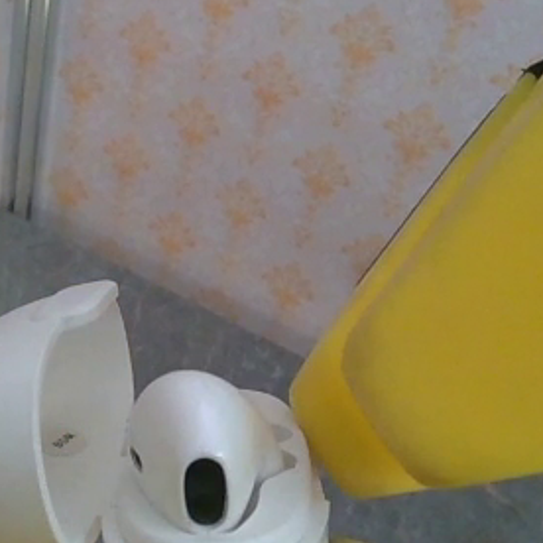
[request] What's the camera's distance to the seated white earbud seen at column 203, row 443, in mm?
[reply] 63
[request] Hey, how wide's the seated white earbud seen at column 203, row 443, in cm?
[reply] 1.3
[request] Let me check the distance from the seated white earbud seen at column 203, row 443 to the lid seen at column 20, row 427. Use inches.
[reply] 0.6
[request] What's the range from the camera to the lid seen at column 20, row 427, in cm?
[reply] 6.3
